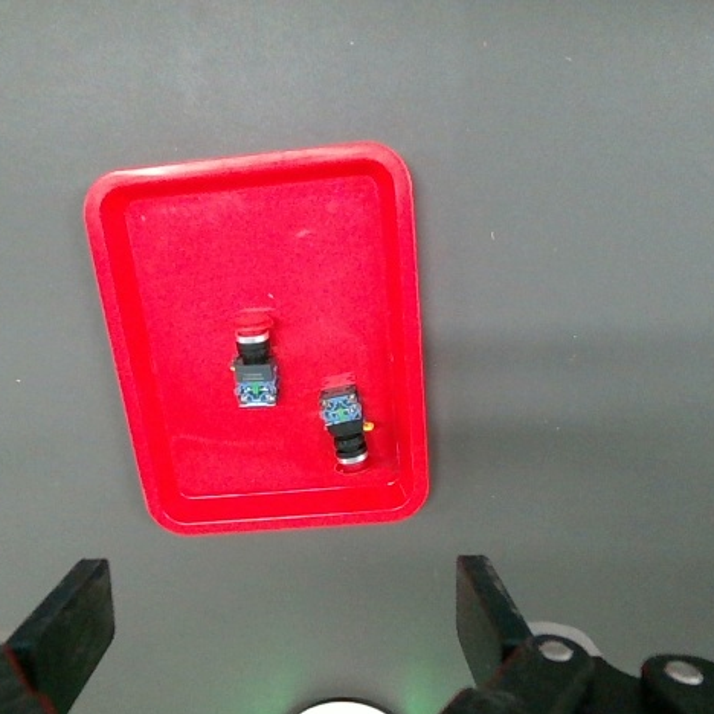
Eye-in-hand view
For a two-finger grasp, how wide is the red tray? Answer: about 26.9 cm
What's the camera's distance to the red tray? Answer: about 50.4 cm
